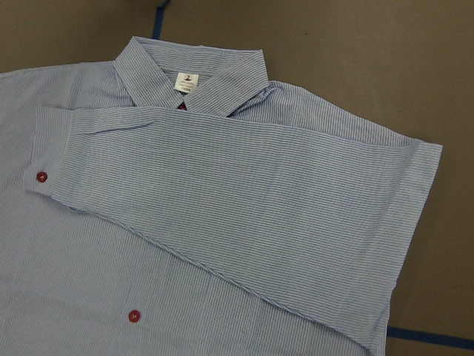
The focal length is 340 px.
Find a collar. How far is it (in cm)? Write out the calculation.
Location: (238, 72)
Opposite edges: (115, 69), (267, 85)
Size in the image = √((267 - 115)² + (85 - 69)²) = 153 px
Actual size ≈ 18.6 cm
Depth = focal length · actual size / size in the image = 340 · 18.6 / 153 = 41.3 cm
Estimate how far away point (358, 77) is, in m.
0.39
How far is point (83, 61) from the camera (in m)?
0.43
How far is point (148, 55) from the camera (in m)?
0.42
